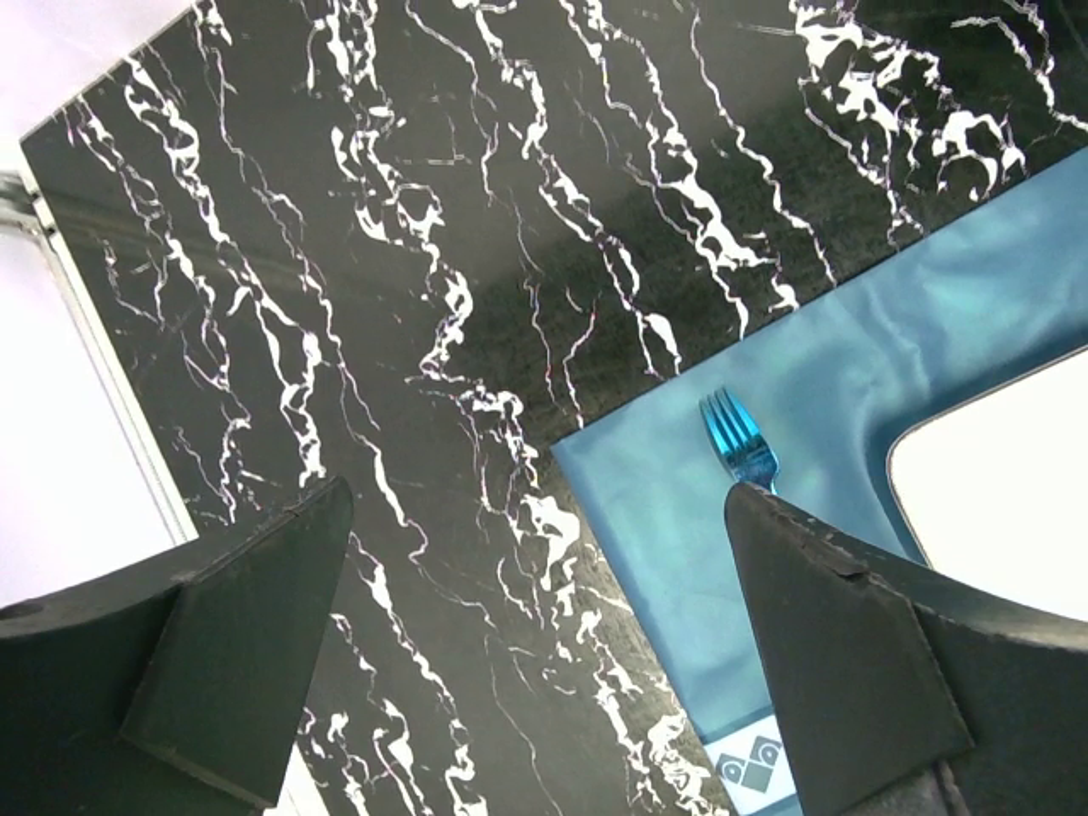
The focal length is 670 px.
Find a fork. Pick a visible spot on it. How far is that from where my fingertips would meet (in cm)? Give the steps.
Where the fingertips would meet: at (537, 500), depth ≈ 14.9 cm
Fork: at (745, 454), depth ≈ 36.0 cm
Ahead = object depth - fingertip depth = 36.0 - 14.9 = 21.1 cm
Right of the fingertips ≈ 11.0 cm
Down from the fingertips ≈ 0.3 cm
Distance = sqrt(ahead^2 + right^2 + down^2) = sqrt(21.1^2 + 11.0^2 + 0.3^2) = 23.8 cm
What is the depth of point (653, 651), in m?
0.39
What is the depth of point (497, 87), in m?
0.39
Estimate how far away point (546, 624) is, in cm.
40.5
